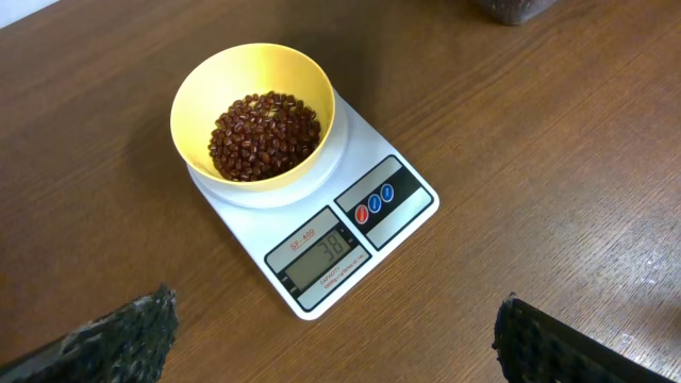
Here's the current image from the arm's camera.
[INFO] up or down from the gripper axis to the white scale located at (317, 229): down
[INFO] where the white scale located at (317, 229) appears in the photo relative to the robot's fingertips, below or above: above
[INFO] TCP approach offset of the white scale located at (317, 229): 16.8 cm
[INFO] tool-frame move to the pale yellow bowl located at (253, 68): 7.2 cm left, 3.9 cm up, 22.9 cm forward
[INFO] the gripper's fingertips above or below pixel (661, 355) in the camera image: above
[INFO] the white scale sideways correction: 1.9 cm left
